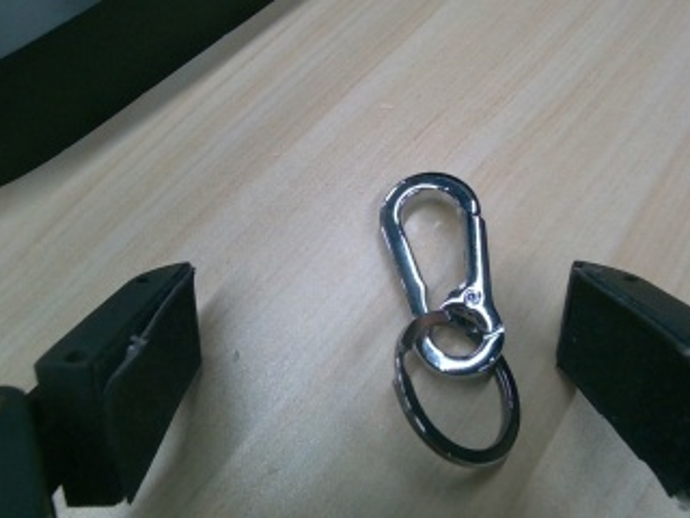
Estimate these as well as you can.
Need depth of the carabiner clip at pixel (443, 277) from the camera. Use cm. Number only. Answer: 11.2
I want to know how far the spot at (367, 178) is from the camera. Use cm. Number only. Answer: 12.3
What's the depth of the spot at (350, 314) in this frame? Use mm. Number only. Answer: 107
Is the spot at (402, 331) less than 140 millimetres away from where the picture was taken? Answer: yes
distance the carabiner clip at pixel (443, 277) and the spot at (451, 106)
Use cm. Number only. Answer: 5.4
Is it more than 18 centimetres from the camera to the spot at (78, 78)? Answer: no
